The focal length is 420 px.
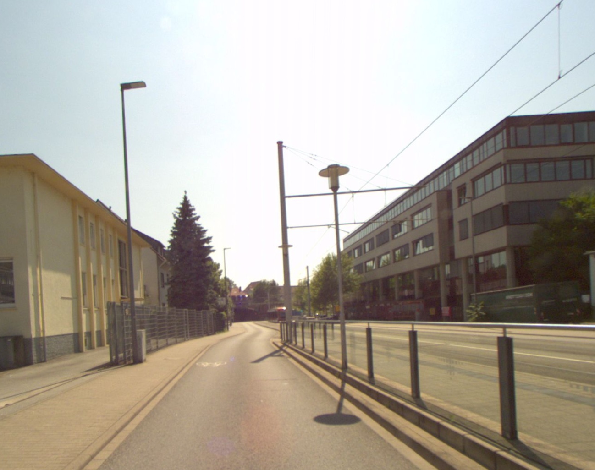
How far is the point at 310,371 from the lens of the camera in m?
10.8

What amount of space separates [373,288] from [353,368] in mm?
73012

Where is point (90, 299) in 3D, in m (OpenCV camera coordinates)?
(-10.32, 3.06, 19.35)

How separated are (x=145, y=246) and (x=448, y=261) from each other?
3475cm

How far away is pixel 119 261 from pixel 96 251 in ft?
13.1

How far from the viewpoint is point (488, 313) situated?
101 feet

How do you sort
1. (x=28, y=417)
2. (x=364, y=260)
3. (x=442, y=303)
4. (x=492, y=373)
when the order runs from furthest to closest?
1. (x=364, y=260)
2. (x=442, y=303)
3. (x=492, y=373)
4. (x=28, y=417)

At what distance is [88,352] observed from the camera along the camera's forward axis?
59.0ft

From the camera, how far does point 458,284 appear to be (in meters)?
49.6

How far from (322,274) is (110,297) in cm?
5517

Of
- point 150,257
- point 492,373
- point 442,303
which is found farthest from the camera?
point 442,303

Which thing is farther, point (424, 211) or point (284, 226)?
point (424, 211)

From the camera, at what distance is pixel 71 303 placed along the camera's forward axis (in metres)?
17.1

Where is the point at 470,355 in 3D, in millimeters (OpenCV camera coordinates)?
(5150, 3679, 13003)

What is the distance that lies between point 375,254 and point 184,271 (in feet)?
149

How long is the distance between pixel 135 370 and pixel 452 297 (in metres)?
48.2

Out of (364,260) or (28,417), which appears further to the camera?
(364,260)

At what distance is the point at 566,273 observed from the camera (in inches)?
1239

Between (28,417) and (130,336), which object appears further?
(130,336)

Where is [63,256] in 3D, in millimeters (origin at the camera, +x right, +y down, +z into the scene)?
(-10069, 814, 16974)

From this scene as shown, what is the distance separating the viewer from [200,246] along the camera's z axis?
37783 millimetres

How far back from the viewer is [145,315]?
51.9 feet

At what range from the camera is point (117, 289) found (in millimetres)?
24188
